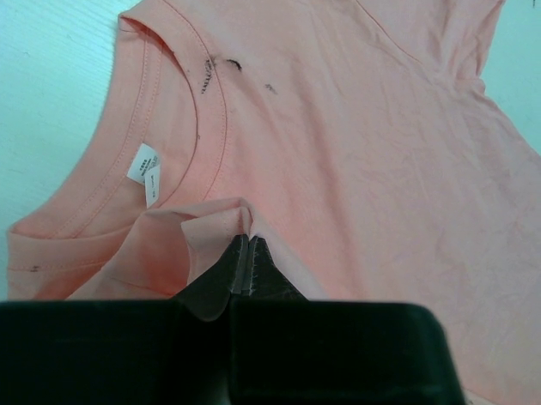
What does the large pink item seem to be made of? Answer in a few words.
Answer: Soft fabric, perhaps cotton.
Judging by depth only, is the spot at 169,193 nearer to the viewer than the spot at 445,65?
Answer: yes
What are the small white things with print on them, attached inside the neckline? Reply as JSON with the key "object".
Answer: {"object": "clothing labels"}
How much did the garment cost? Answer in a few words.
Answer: Can't tell from the photo.
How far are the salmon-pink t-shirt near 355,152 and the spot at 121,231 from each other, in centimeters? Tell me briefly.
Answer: They're about 19.2 cm apart.
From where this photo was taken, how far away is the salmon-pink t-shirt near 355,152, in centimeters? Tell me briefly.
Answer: The camera is 28.6 cm from the salmon-pink t-shirt near 355,152.
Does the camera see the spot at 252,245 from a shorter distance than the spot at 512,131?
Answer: yes
